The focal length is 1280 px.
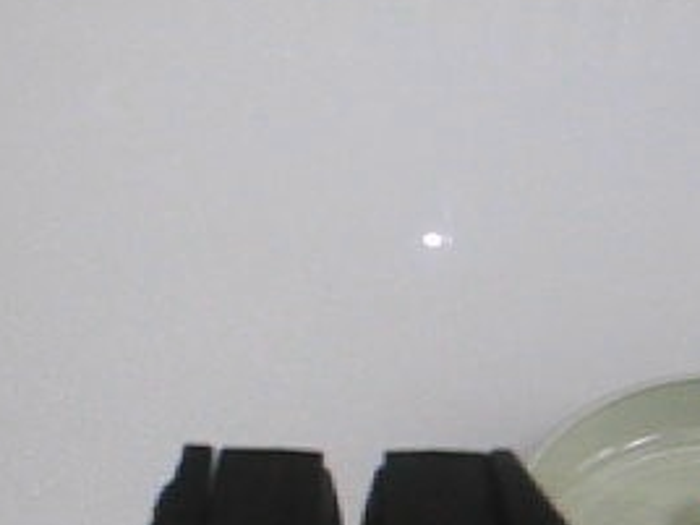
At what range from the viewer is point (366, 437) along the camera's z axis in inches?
18.08

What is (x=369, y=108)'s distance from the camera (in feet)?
2.12

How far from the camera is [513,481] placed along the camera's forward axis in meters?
0.11

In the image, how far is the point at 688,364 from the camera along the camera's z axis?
1.637ft

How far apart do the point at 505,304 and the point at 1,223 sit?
21.8 centimetres

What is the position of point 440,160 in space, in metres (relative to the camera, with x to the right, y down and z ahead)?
(0.043, -0.049, 0.610)

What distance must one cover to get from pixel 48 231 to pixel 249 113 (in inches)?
5.23

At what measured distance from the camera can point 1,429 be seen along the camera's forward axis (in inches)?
17.82

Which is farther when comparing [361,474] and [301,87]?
[301,87]

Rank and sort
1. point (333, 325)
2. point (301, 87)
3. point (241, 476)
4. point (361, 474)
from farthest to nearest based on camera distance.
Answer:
point (301, 87), point (333, 325), point (361, 474), point (241, 476)

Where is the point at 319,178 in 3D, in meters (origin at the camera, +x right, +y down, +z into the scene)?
(-0.014, -0.039, 0.592)

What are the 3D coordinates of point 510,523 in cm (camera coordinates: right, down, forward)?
(1.3, 2.0, 10.1)

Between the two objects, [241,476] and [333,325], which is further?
[333,325]

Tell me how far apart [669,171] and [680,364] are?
0.14 metres

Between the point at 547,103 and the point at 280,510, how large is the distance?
577mm

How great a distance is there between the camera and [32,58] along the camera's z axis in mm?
666

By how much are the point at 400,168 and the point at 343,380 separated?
0.15 m

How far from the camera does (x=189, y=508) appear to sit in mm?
104

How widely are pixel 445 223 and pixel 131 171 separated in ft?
0.48

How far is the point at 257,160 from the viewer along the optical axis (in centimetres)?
60.1

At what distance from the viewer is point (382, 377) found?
1.591 feet

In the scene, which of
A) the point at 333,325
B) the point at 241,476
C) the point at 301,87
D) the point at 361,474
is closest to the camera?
the point at 241,476

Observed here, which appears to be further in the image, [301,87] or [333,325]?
[301,87]
